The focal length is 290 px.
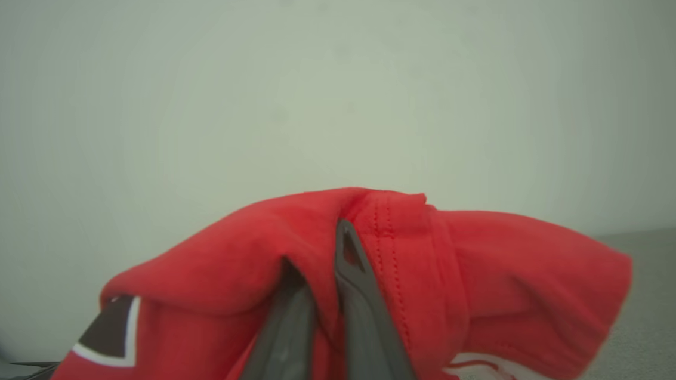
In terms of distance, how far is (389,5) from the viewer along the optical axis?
0.459 metres

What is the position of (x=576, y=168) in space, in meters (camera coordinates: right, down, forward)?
(0.437, -0.040, 0.520)

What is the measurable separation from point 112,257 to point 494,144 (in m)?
0.808

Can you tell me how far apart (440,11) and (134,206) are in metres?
0.647

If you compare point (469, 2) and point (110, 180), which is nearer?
point (469, 2)

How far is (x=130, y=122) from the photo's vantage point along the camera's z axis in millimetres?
527

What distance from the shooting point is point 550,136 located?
505 millimetres

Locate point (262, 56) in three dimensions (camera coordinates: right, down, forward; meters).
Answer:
(-0.121, -0.213, 0.489)

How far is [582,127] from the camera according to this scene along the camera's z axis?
1.626 feet

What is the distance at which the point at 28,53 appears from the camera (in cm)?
49.2

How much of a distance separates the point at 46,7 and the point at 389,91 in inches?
22.61

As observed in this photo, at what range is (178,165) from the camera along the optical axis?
54.9 cm

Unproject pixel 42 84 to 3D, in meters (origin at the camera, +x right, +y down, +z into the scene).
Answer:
(-0.518, -0.187, 0.508)

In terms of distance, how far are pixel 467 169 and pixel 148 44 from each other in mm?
580

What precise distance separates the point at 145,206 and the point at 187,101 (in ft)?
0.759

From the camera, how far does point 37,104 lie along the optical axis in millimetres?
518

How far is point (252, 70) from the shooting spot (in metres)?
0.496

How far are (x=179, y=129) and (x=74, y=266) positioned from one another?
427 millimetres

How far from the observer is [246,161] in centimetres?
54.3
